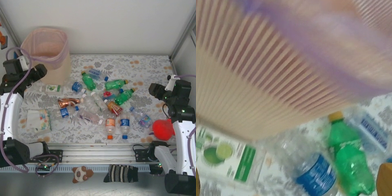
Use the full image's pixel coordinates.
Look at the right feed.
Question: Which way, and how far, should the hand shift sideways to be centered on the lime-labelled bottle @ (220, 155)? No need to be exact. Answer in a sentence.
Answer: Seen from the wrist camera, the lime-labelled bottle @ (220, 155) is offset from the fingertips by 9 centimetres to the left.

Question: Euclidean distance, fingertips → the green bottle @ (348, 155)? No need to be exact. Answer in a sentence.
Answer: The green bottle @ (348, 155) sits 34 centimetres from the gripper's fingertips.

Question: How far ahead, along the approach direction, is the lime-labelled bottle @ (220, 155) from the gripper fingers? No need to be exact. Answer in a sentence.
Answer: In the gripper's forward direction, the gap from the tips to the lime-labelled bottle @ (220, 155) measures 18 centimetres.

